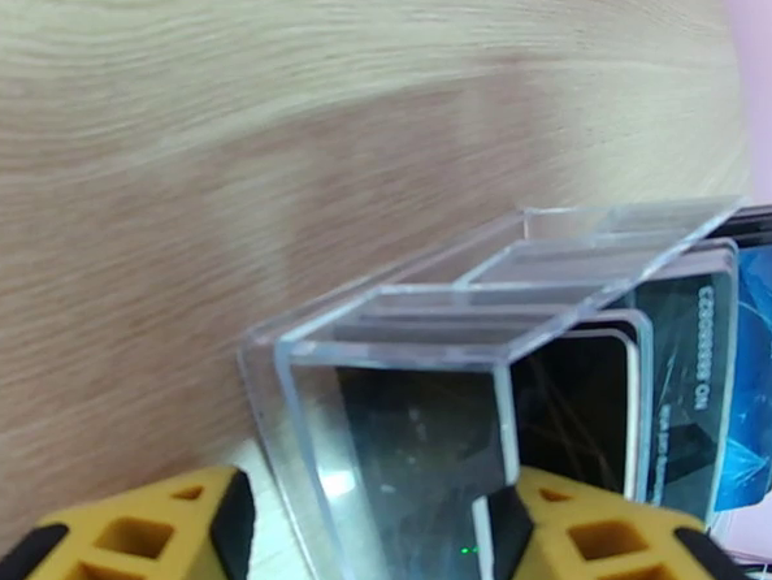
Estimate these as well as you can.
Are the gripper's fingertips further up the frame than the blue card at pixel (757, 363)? no
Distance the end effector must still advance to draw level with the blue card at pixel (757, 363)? 2.0 centimeters
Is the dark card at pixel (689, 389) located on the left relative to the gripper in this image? no
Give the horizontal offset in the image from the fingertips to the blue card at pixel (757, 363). 10.0 centimeters right
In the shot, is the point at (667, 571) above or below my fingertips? below
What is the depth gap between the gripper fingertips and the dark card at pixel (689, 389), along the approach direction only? 0.7 centimeters
